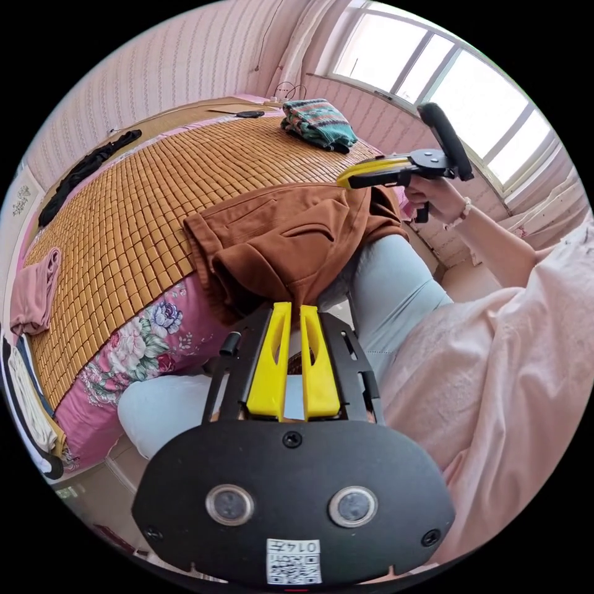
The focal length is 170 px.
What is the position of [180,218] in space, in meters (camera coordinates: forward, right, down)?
(0.319, -0.271, -0.193)

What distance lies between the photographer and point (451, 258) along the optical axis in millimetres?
1269

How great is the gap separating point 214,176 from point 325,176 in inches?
13.90

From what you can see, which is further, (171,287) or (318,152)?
(318,152)

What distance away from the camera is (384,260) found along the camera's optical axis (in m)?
0.32

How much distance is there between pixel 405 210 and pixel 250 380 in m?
1.22

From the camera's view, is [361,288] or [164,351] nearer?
[164,351]

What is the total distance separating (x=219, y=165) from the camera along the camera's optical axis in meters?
0.42

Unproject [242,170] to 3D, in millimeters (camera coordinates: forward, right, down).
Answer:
(421, -169, -399)

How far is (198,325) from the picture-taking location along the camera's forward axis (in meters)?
0.28

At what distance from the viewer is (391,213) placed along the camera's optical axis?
1.341 feet

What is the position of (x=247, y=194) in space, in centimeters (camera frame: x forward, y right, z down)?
(37.4, -12.8, -26.9)

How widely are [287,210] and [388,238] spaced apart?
244mm

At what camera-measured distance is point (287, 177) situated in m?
0.45

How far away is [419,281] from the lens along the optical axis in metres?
0.27

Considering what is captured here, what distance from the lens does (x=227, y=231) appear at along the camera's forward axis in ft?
1.08

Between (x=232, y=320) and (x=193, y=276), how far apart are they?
113 mm

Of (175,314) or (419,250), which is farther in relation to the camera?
(419,250)

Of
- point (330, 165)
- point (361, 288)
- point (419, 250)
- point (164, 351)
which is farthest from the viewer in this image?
point (419, 250)

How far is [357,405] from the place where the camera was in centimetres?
6.1

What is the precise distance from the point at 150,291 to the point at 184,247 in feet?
0.37

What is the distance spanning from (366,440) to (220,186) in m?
0.54

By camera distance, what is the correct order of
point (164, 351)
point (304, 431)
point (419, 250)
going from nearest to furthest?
1. point (304, 431)
2. point (164, 351)
3. point (419, 250)
